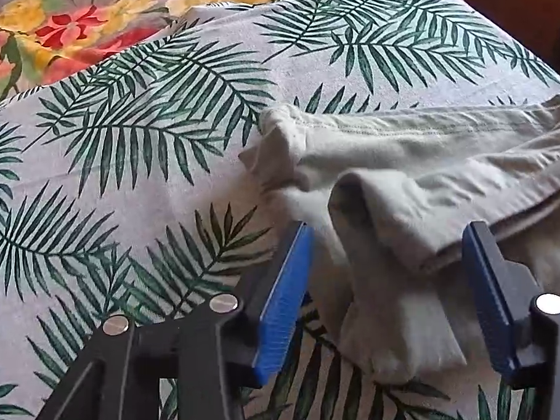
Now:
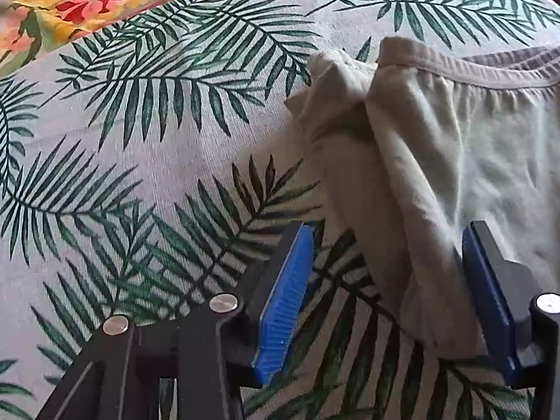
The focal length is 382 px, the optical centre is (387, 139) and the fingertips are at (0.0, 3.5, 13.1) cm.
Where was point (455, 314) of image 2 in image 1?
[395, 343]
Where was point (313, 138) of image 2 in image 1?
[262, 191]
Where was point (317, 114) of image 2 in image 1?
[265, 169]
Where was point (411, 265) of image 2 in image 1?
[353, 300]
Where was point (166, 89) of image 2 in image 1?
[136, 138]
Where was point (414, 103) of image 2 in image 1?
[354, 158]
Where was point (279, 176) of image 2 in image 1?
[236, 222]
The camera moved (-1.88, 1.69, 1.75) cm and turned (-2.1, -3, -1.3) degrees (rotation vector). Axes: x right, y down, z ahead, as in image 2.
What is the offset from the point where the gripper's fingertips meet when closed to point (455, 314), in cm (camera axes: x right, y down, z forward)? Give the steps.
Same point in image 1: (395, 343)
Lens distortion: too large to triangulate
Estimated depth ≈ 11.0 cm
Right of the camera ≈ 2.2 cm
Down from the camera ≈ 5.5 cm
From the fingertips = (right, down, depth) − fingertips = (2.2, 5.5, 11.0) − (0.0, 3.5, 13.1) = (2.2, 2.0, -2.1) cm
If I closed now, would that point be between the fingertips? maybe
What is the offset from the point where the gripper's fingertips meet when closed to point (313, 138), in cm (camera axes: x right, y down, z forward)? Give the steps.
Same point in image 1: (262, 191)
Lens distortion: small
With the camera's turn undone = (262, 191) rotated by (2.1, 3, 1.3) degrees = (283, 174)
Disparity in y = 174 − 138 = 36 px
Pixels from centre = 174 − 139 = 35 px
Depth = (focal length × move down − pixels from centre × move ahead) / disparity = (382 × 1.69 − 35 × 1.75) / 36 = (645.58 − 61.25) / 36 = 584.33 / 36 = 16.2 cm
Right of the camera = (x − centre x) × depth / focal length = (313 − 387) × 16.2 / 382 = -3.1 cm
Down from the camera = (y − centre y) × depth / focal length = (138 − 139) × 16.2 / 382 = 0.0 cm
From the fingertips = (right, down, depth) − fingertips = (-3.1, 0.0, 16.2) − (0.0, 3.5, 13.1) = (-3.1, -3.5, 3.1) cm
If I closed now, would that point be between the fingertips? no
